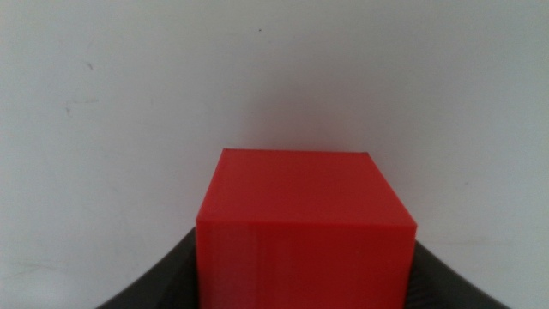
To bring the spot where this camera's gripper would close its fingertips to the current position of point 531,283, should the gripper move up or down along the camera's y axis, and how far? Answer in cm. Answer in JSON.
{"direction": "down", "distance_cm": 2.0}

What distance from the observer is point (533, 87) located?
0.133 metres

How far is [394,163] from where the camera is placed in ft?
0.478

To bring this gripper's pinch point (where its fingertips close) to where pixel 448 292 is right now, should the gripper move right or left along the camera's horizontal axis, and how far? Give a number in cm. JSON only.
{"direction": "right", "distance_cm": 3.0}

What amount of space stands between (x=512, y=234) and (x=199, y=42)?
138 mm

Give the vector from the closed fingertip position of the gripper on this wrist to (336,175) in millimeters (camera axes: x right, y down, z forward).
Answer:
(13, -25, 4)

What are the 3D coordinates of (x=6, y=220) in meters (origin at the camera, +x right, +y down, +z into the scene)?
(-0.116, 0.028, 0.168)

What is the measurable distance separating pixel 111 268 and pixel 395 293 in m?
0.127

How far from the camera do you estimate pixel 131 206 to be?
0.160 meters

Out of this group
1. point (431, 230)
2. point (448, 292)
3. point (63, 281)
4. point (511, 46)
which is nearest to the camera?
point (448, 292)

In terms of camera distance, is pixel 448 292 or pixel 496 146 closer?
pixel 448 292

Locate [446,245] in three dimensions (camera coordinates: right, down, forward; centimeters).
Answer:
(6.8, 3.6, 15.4)

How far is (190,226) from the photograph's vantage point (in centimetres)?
16.1

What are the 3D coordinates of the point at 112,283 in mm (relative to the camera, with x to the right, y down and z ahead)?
(-72, 58, 174)

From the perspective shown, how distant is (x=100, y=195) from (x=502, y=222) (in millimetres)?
159

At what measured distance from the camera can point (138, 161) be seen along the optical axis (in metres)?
0.154

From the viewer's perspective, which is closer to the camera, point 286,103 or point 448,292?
point 448,292

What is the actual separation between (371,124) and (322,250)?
63 mm

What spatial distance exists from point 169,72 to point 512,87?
120 mm

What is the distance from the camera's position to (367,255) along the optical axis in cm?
9.5

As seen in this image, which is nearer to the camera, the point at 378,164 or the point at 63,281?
the point at 378,164

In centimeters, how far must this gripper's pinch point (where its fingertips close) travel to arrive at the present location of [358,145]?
5.0

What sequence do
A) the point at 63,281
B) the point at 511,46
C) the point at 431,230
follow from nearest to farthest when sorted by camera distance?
the point at 511,46 → the point at 431,230 → the point at 63,281

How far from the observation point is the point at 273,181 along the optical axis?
0.380 feet

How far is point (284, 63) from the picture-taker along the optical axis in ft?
0.449

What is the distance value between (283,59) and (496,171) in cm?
8.8

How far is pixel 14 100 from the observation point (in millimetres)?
150
